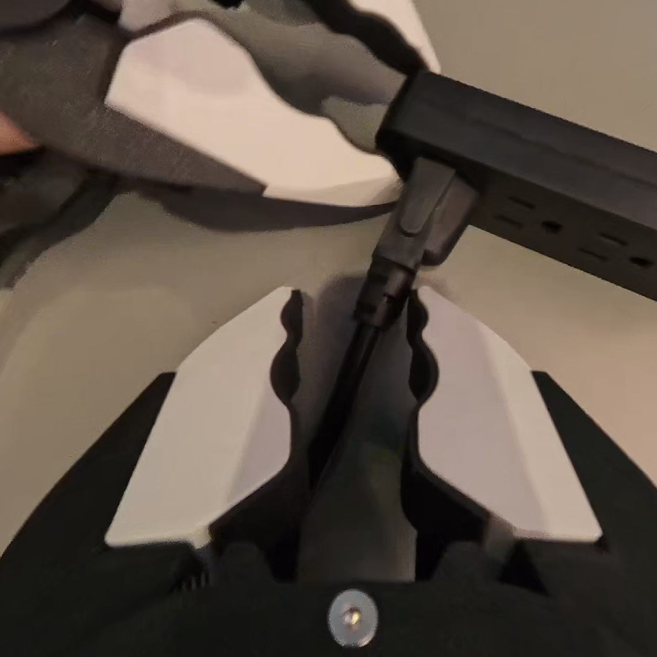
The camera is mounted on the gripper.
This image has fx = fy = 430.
Q: Which of the spot at pixel column 90, row 155 and the spot at pixel column 99, row 486 is the camera farther from?
A: the spot at pixel column 90, row 155
Q: Is it the spot at pixel column 109, row 208 or the spot at pixel column 426, row 54 that's closer to the camera?
A: the spot at pixel column 426, row 54
Q: Could you estimate how far the spot at pixel column 272, row 24 is from the camera?
A: 18.4 centimeters
Q: Report the point-to-point distance between the spot at pixel column 99, row 486 and the spot at pixel column 272, row 24.
A: 19.3 centimeters
Q: Less than 8 centimeters from the camera: is that where the spot at pixel column 315, row 243 is? (Y/N)
A: N
Q: what is distance of the spot at pixel column 555, row 67 to the camera
A: 16.6 centimeters
